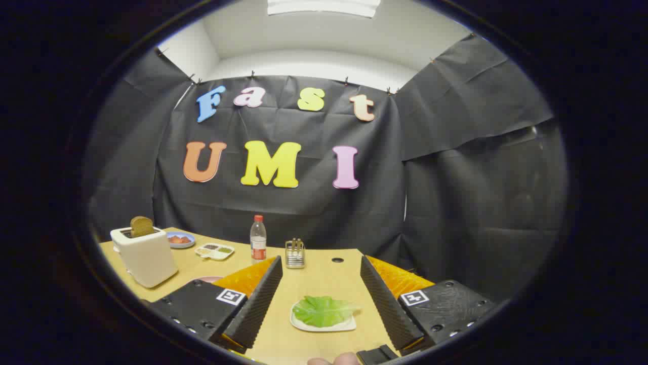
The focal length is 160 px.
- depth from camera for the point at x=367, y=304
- 302mm
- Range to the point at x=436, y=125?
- 753mm
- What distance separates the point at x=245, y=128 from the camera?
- 922mm
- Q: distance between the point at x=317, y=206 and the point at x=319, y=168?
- 269mm
